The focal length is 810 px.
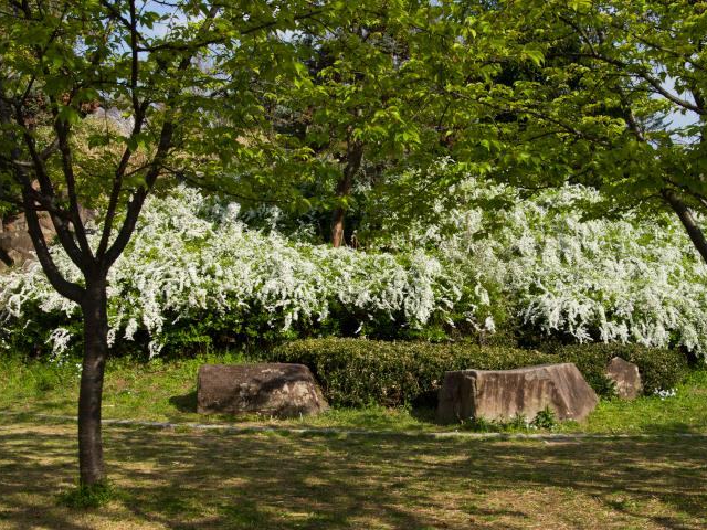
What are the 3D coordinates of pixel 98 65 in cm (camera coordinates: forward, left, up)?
(502, 154, 121)

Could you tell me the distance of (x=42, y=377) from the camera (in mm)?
12307

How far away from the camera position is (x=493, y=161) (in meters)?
6.33

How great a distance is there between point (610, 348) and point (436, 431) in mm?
3590

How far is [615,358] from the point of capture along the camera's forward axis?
11.4 meters

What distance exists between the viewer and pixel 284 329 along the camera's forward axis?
475 inches

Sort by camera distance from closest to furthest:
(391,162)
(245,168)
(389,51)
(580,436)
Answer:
(245,168), (580,436), (389,51), (391,162)

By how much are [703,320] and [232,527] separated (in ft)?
32.5

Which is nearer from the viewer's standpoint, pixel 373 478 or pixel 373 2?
pixel 373 2

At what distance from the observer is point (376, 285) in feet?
41.2

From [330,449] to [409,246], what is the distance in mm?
6398

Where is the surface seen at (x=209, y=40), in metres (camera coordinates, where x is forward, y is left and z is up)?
(5.04, 0.88, 1.38)

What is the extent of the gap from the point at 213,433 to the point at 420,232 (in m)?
6.44

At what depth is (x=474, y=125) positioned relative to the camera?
20.6 feet

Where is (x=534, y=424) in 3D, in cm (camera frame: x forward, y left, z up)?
(944, -213, -188)

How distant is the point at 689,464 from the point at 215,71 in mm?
5659

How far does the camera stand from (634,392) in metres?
11.3

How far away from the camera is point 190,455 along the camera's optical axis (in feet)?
26.0

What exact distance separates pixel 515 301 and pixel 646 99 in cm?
603

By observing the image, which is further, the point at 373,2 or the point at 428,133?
the point at 428,133

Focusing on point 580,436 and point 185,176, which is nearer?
point 185,176

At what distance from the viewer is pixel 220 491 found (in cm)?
636

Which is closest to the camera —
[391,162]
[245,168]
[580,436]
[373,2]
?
[373,2]
